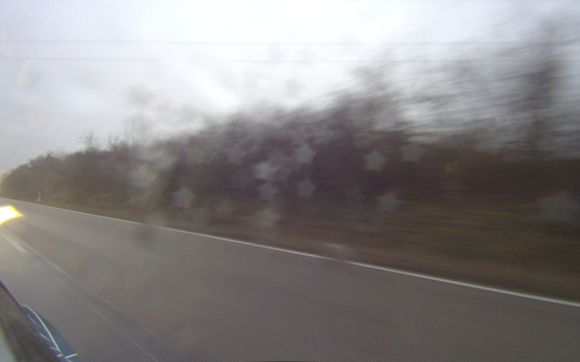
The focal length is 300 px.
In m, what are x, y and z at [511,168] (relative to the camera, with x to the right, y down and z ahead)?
(6.18, -0.32, 8.24)

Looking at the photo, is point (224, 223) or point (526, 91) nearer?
point (526, 91)

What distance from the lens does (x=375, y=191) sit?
9.90 metres

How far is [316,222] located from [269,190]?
159 inches

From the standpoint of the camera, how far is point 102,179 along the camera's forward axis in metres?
29.5

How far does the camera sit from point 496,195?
7892 millimetres

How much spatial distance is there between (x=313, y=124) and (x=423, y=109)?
4.47 meters

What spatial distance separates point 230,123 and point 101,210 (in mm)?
10772

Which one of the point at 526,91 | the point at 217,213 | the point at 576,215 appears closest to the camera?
the point at 576,215

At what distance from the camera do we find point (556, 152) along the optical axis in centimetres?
752

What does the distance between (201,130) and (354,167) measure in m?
11.3

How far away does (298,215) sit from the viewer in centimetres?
1114

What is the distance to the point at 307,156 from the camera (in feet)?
41.1

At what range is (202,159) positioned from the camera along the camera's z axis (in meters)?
19.7

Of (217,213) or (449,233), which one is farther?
(217,213)

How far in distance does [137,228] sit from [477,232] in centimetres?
1064

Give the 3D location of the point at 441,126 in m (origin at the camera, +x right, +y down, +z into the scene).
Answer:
(5.08, -1.71, 9.83)

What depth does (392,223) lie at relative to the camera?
877 centimetres

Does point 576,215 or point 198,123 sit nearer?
point 576,215

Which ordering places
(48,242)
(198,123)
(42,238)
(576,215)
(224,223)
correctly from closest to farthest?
(576,215), (48,242), (42,238), (224,223), (198,123)

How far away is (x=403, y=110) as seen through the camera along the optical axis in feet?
32.4

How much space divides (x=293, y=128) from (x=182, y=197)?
28.6 ft

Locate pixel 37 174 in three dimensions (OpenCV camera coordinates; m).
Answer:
(-42.15, -0.86, 51.24)
